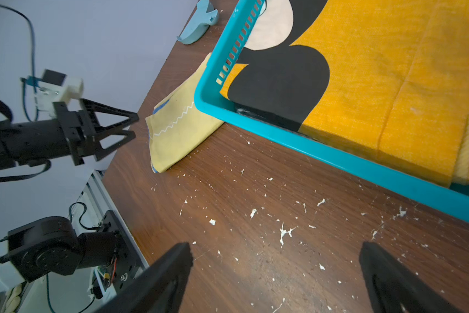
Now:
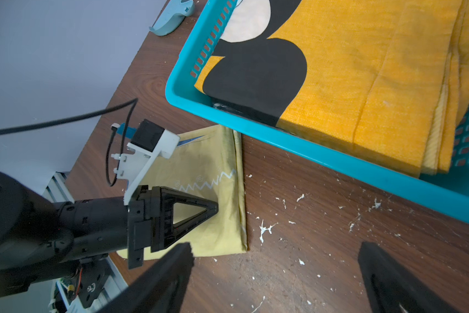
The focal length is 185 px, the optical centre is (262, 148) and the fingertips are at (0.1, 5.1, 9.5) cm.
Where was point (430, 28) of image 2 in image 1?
[462, 30]
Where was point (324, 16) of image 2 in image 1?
[347, 22]
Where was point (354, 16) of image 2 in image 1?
[379, 20]
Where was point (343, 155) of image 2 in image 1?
[366, 161]
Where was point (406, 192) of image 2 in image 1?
[433, 202]
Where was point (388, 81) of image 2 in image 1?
[415, 87]
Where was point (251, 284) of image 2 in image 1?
[271, 285]
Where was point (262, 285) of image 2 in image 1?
[282, 286]
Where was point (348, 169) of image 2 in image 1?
[371, 175]
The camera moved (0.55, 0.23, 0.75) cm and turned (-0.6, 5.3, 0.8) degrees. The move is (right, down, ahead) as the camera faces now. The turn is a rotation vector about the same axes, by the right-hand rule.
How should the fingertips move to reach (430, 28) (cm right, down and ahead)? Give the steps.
In image 1: (462, 30)
Lens distortion: small
Corrected for the turn = (462, 30) rotated by (0.6, -5.3, -0.8) degrees = (428, 35)
Disparity in y = 35 - 28 = 7 px, too small to triangulate
Estimated depth ≈ 17.7 cm
Right of the camera ≈ 16.1 cm
Down from the camera ≈ -10.8 cm
From the fingertips = (right, down, depth) - fingertips = (16.1, -10.8, 17.7) - (0.1, 5.1, 9.5) = (16.0, -15.9, 8.2) cm
Is that point where the fingertips would close? no
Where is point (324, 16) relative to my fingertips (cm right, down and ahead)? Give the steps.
In image 1: (347, 22)
Lens distortion: small
Corrected for the turn = (347, 22) rotated by (0.6, -5.3, -0.8) degrees = (326, 23)
Disparity in y = 23 - 16 = 7 px, too small to triangulate
Estimated depth ≈ 23.1 cm
Right of the camera ≈ 7.7 cm
Down from the camera ≈ -15.4 cm
From the fingertips = (right, down, depth) - fingertips = (7.7, -15.4, 23.1) - (0.1, 5.1, 9.5) = (7.6, -20.5, 13.6) cm
Is that point where the fingertips would close? no
